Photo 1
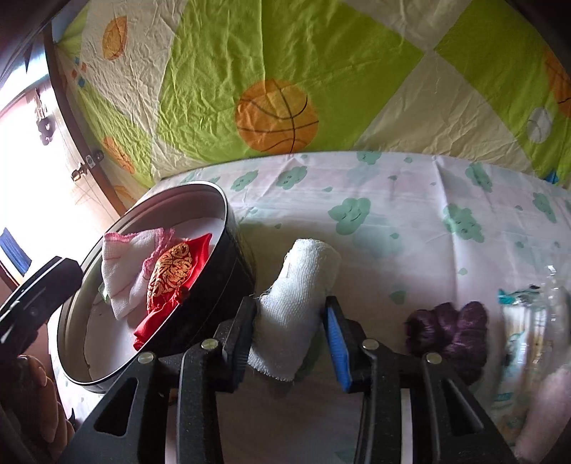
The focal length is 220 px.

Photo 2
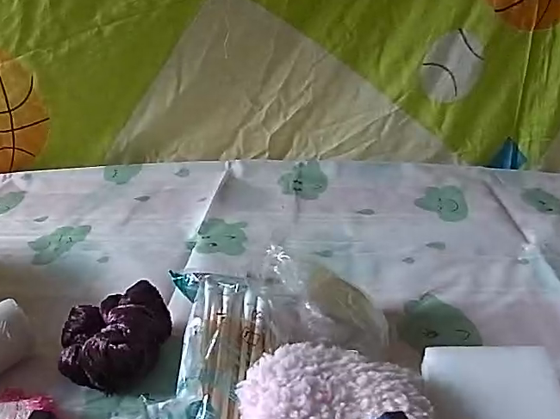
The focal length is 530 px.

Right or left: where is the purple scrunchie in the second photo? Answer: left
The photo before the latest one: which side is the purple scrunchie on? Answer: right
